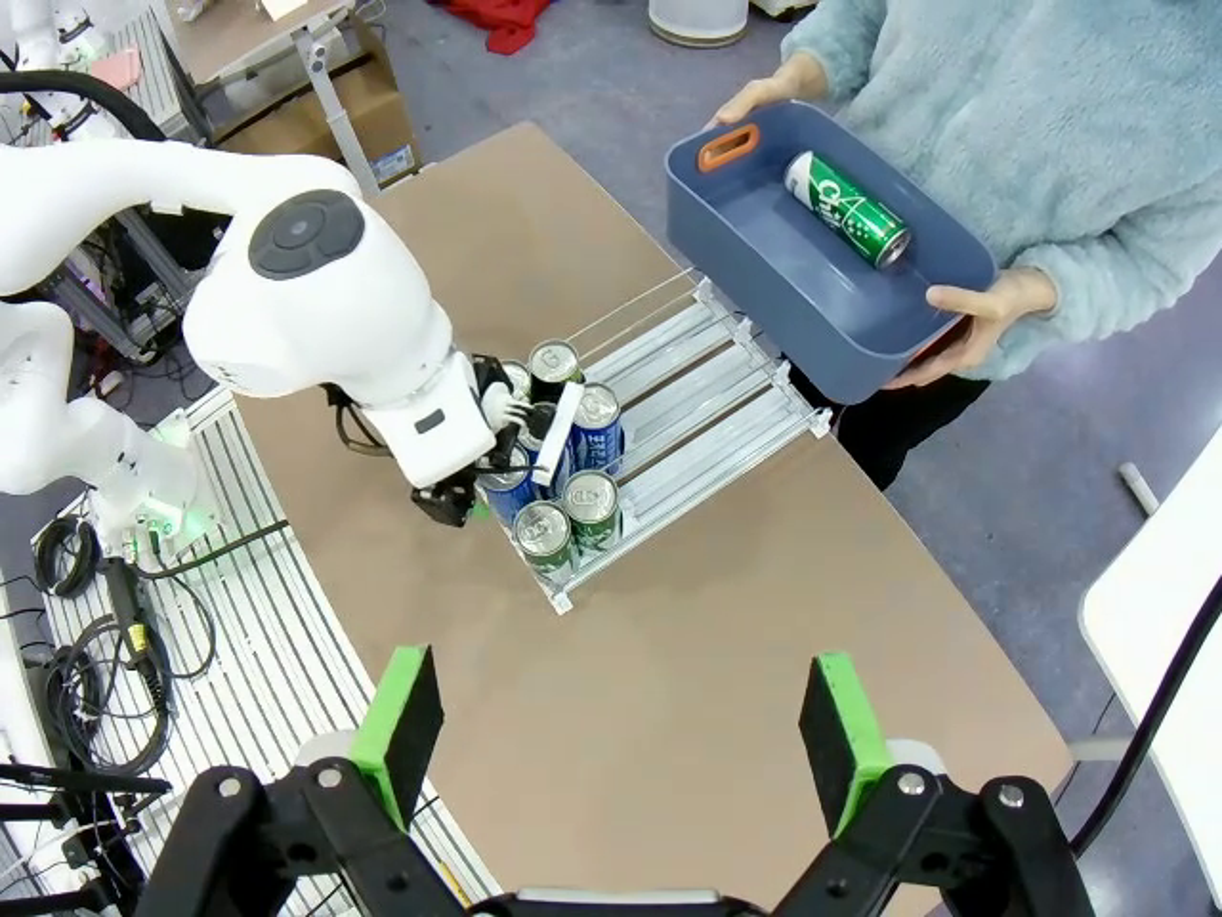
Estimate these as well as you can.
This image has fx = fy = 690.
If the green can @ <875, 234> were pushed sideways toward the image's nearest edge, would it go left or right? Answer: right
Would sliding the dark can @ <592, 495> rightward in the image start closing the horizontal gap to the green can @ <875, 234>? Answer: yes
